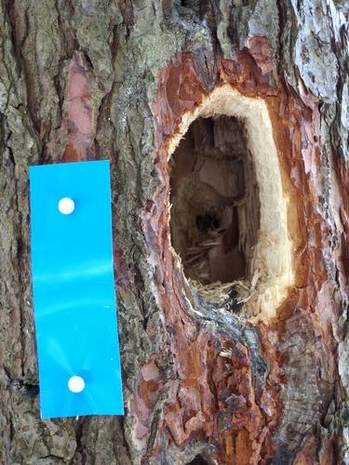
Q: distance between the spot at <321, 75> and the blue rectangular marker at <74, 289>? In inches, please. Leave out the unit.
7.8
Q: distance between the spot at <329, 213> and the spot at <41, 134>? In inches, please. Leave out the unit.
7.0
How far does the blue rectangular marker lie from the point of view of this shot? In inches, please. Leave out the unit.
17.5
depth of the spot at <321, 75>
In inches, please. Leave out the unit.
19.5
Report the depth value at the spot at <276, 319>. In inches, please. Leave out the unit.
19.4
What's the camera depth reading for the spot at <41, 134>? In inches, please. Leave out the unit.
17.7
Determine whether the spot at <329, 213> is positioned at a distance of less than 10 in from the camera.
no
